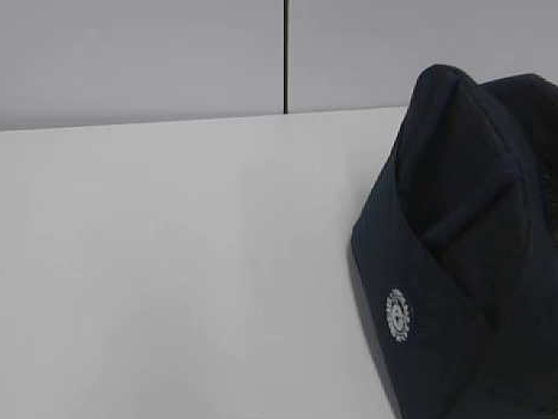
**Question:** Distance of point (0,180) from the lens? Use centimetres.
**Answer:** 59.1 cm

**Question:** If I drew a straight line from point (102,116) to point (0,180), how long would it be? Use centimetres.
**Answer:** 14.6 cm

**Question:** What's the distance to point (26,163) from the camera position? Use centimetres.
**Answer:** 61.2 cm

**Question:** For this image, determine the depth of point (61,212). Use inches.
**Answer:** 21.7 in

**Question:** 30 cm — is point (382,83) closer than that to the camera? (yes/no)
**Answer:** no

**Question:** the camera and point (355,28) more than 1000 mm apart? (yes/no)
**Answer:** no

